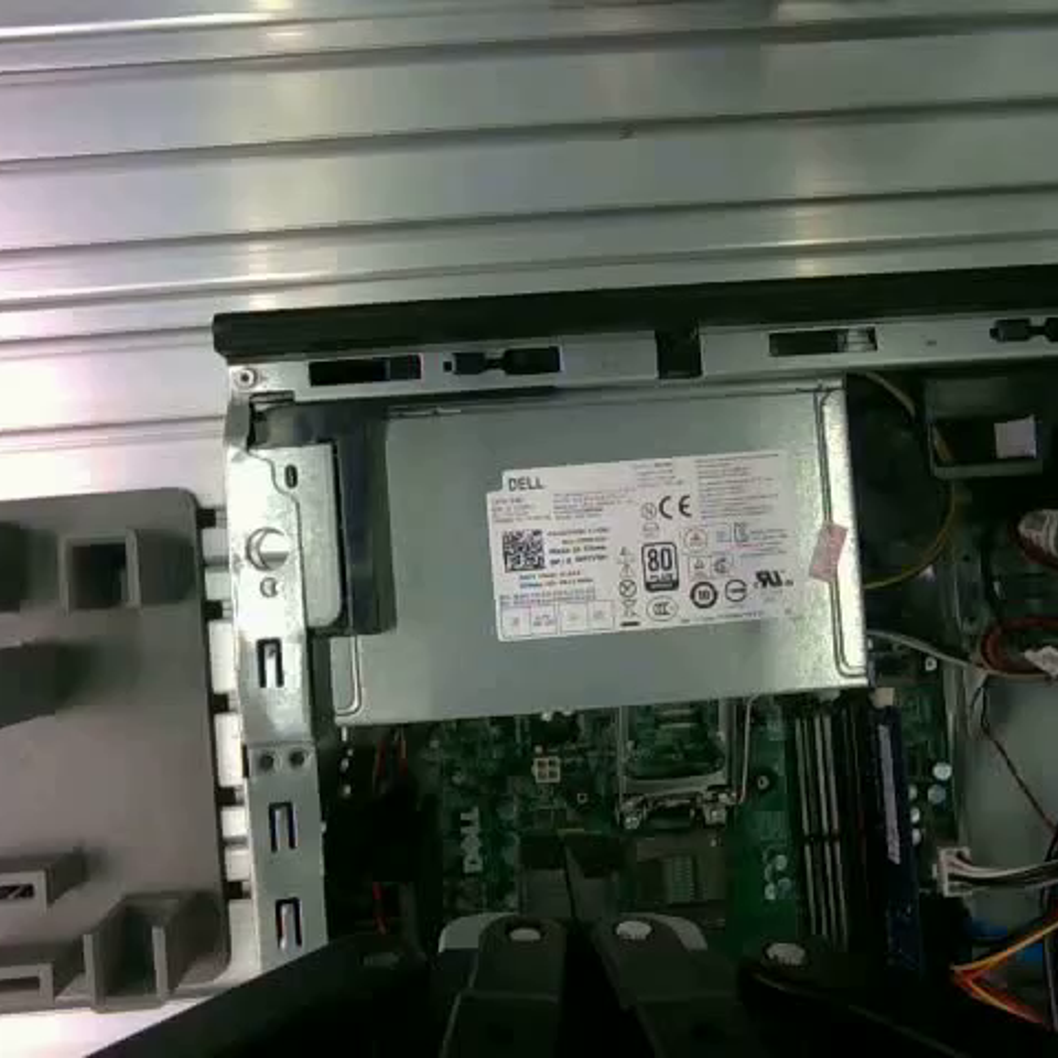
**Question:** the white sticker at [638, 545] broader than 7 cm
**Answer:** nope

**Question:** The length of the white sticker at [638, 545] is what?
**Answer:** about 7.6 cm

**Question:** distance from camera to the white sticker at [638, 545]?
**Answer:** about 22.0 cm

